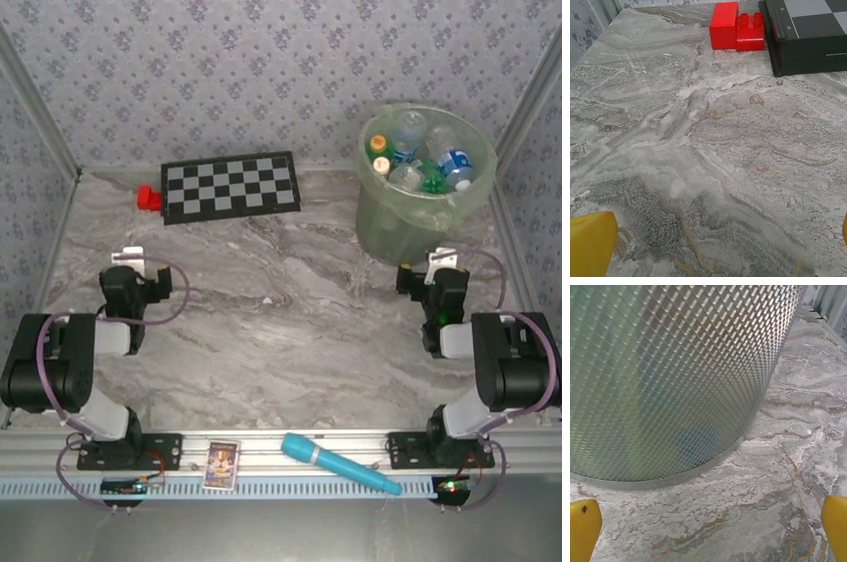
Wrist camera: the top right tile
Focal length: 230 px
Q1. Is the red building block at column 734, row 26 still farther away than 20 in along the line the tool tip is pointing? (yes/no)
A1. No

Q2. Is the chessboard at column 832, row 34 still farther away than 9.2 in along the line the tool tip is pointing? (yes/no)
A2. No

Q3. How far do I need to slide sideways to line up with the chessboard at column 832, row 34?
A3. For the chessboard at column 832, row 34: 0.091 m right.

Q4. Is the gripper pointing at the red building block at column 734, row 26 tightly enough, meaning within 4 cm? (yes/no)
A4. No

